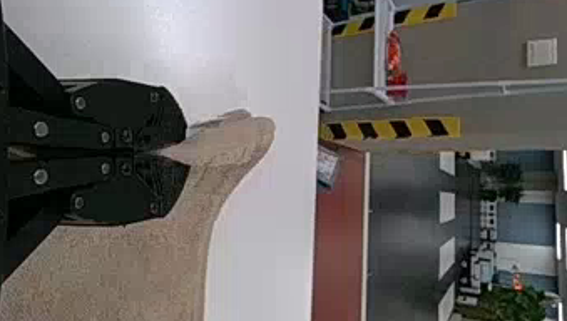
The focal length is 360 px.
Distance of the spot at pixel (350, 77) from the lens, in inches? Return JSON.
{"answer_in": 81.9}
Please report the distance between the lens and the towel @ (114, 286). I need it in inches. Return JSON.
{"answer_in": 8.5}
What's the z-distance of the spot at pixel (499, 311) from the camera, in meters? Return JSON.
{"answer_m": 7.247}
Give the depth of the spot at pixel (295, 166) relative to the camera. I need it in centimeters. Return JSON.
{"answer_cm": 37.9}
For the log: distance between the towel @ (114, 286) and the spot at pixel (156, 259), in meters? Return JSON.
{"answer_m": 0.028}
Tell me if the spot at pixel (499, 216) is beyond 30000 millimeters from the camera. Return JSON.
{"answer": false}
